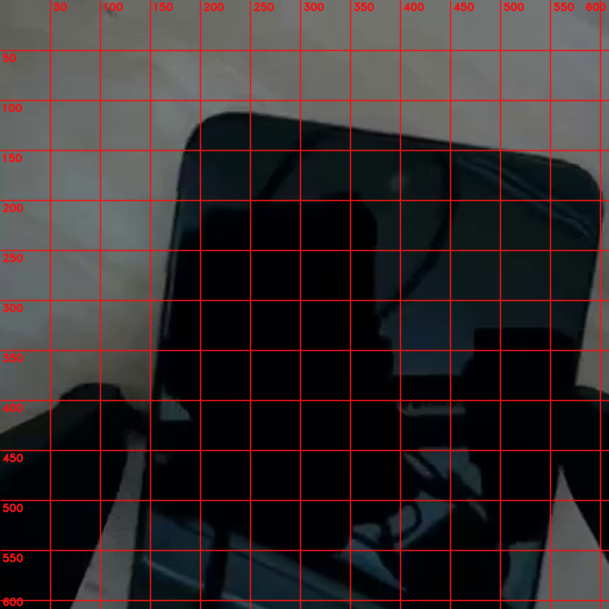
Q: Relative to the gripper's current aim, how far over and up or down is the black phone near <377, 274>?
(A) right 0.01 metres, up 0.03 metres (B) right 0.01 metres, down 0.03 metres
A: (A) right 0.01 metres, up 0.03 metres
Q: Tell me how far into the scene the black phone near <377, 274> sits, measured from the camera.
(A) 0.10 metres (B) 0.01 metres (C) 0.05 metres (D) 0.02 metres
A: (A) 0.10 metres
